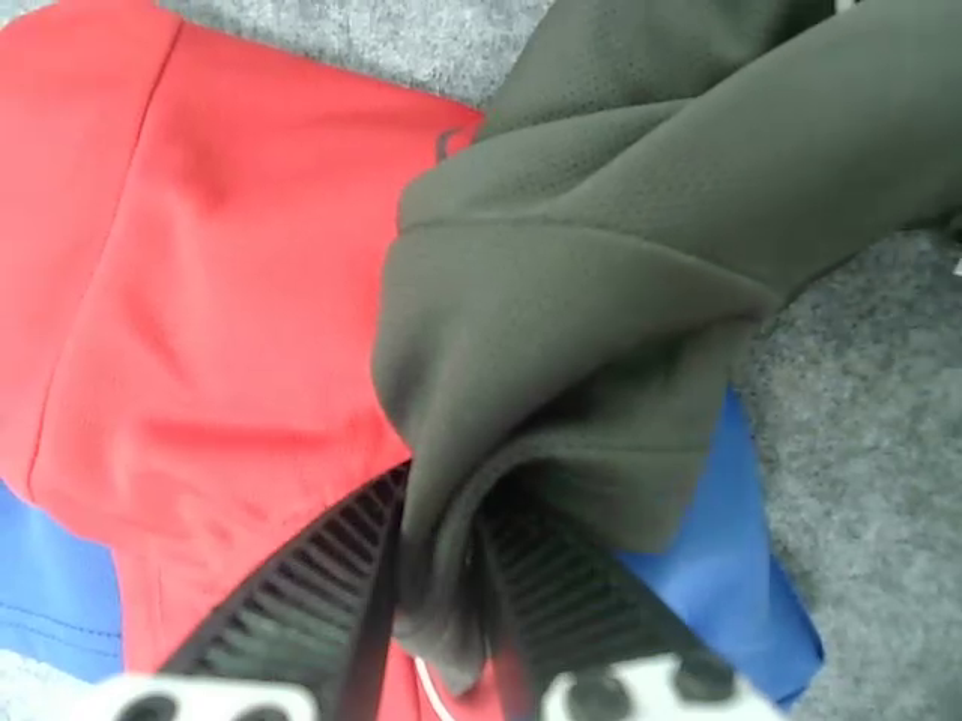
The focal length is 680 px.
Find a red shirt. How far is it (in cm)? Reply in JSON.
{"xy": [202, 181], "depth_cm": 14.6}
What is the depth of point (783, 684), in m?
0.174
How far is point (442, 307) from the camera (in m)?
0.115
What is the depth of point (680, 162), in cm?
10.3
